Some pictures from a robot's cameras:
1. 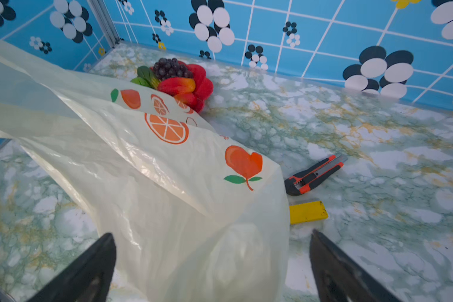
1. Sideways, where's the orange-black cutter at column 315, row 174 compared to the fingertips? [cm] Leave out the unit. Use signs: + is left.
-21.9
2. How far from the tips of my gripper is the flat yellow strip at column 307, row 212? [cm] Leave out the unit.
35.2
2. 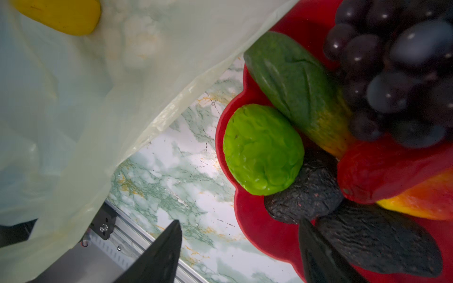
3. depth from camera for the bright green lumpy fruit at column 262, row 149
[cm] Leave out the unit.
10.4
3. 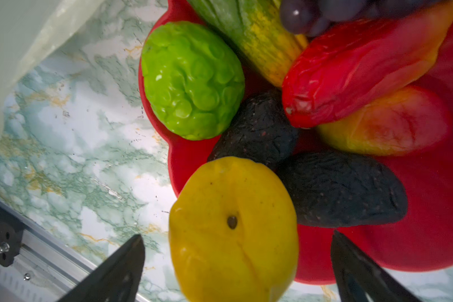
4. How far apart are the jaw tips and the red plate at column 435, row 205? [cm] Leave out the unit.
13.3
